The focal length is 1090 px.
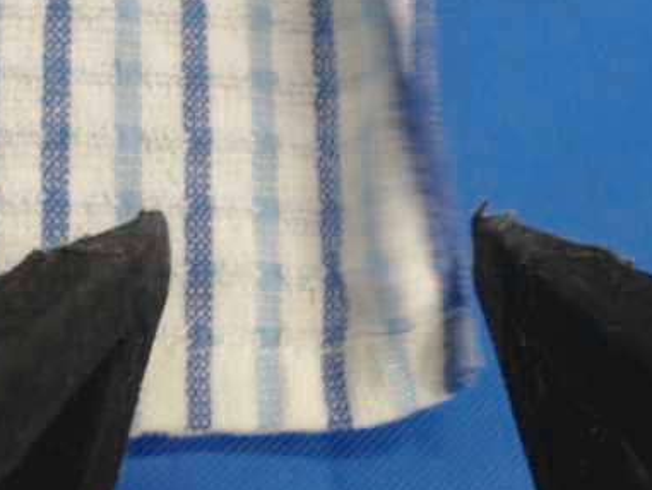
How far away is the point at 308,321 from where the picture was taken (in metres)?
0.218

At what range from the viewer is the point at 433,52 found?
9.43 inches

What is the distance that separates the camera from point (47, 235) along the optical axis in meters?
0.207

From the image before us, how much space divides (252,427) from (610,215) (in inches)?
3.73

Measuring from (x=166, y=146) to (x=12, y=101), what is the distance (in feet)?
0.102

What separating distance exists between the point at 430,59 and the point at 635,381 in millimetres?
149

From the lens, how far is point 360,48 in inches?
8.96

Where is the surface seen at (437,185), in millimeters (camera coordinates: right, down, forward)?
(23, -12, 225)

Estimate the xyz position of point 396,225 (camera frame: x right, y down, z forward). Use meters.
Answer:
(0.014, -0.004, 0.220)

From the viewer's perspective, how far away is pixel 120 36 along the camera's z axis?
8.57 inches

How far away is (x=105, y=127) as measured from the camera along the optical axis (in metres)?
0.213

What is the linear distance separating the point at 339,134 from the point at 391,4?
0.031m

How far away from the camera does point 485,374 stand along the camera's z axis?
23.1cm

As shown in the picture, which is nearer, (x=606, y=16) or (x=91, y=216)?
(x=91, y=216)

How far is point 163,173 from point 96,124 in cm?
1.6

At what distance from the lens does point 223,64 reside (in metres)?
0.222

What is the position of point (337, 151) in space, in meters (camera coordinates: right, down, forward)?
(0.002, -0.019, 0.225)

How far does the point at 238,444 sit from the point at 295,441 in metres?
0.011

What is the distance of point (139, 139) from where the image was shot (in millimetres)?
214
